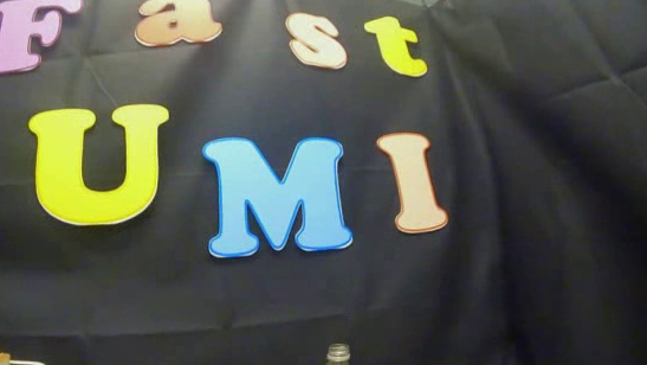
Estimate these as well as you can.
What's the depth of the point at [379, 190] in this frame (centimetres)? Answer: 94.9cm.
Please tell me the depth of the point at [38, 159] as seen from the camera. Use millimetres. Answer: 627mm.
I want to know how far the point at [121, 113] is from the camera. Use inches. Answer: 29.0in.
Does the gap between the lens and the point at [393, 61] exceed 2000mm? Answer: No.
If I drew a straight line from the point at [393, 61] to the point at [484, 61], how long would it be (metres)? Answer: 0.308m.
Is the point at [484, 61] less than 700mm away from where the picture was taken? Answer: No.
